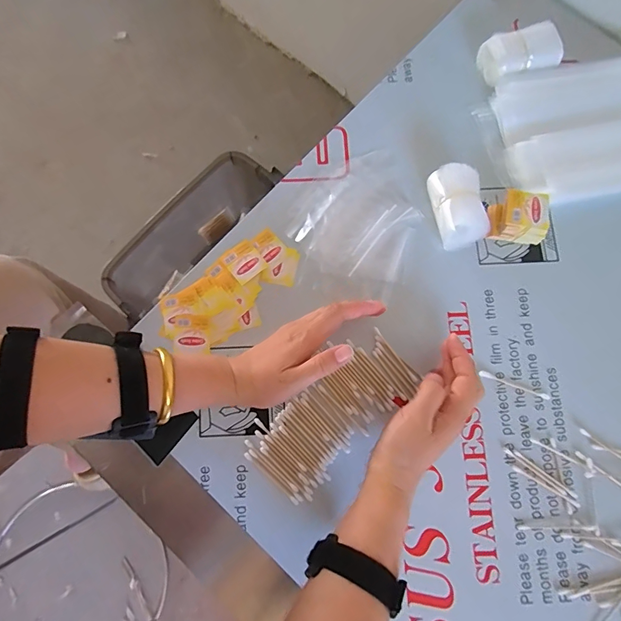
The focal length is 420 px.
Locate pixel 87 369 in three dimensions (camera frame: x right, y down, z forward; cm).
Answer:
(-16.5, 4.4, 30.8)

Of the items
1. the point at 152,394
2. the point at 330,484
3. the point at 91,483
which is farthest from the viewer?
the point at 91,483

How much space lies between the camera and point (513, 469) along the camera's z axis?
0.42 meters

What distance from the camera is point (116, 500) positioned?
815mm

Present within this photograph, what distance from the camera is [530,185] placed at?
47.1cm

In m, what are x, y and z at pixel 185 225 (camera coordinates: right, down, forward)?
(-0.270, -0.183, 0.902)

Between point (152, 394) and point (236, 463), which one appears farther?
point (236, 463)

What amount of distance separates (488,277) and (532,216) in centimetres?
7.5

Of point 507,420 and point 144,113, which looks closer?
point 507,420

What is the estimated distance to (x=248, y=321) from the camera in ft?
1.50

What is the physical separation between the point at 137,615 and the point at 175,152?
3.205ft

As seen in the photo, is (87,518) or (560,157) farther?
(87,518)

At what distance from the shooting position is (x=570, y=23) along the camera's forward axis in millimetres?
520

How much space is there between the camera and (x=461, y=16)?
1.711 ft

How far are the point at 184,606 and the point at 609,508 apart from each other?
0.76m

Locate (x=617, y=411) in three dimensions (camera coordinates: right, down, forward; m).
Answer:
(0.319, 0.105, 0.435)

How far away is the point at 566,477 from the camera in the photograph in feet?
1.38

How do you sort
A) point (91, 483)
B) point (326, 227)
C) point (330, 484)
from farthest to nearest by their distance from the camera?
point (91, 483) → point (326, 227) → point (330, 484)

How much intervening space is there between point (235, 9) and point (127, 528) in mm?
1201

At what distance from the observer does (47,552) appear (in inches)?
31.85

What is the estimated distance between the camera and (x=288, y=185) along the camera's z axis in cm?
48.4

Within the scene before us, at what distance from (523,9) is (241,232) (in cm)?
44.8

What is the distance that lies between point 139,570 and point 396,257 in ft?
2.59
